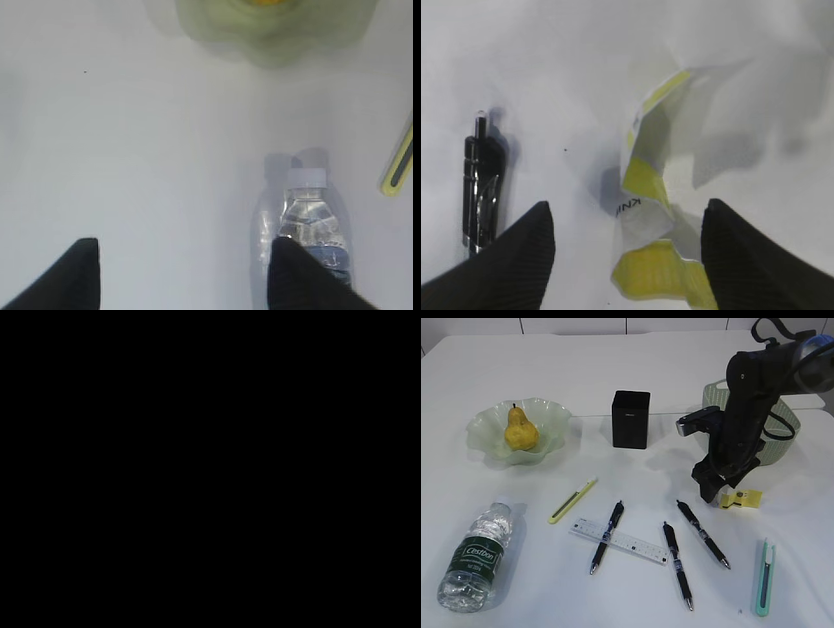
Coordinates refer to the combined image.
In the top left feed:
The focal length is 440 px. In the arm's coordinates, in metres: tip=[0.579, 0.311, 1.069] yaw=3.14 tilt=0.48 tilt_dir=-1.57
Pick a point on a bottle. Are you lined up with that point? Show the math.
Bottle: pixel (310, 213)
Going straight down, the gripper lands at: (180, 226)
Error right in the image ≈ 0.109 m
Error up in the image ≈ 0.014 m
Image right, in the arm's axes = (cos(yaw), sin(yaw)) = (cos(3.14), sin(3.14)) = (-1.000, 0.002)
Image up, in the arm's axes = (-sin(yaw), cos(yaw)) = (-0.002, -1.000)
Move = error right × image right + error up × image up = 0.109 × (-1.000, 0.002) + 0.014 × (-0.002, -1.000) = (-0.109, -0.014) m
Goal = tip + move = (0.579, 0.311) + (-0.109, -0.014) = (0.470, 0.297) m
Length of the move = √((-0.109)² + (-0.014)²) = 0.110 m
Lined up (within 0.02 m)? 0.110 ≥ 0.02, so no
